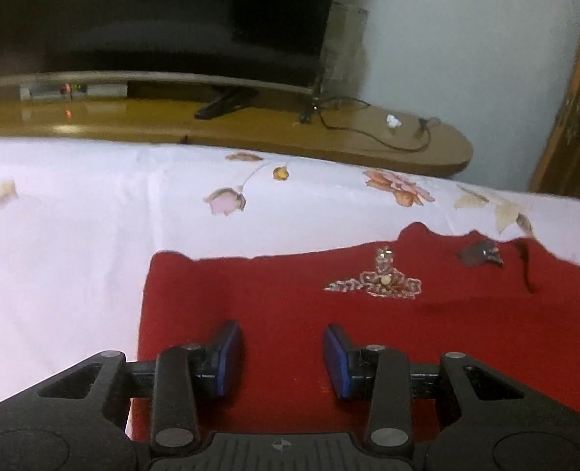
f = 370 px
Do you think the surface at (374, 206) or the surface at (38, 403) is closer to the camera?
the surface at (38, 403)

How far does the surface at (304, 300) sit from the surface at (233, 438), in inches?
~4.6 inches

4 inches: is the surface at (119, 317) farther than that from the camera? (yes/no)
yes

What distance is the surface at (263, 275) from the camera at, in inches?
~7.3 inches

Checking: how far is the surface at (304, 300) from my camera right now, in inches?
~6.9 inches

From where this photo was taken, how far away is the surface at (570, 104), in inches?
~36.1 inches

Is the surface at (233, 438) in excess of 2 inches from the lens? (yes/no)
yes

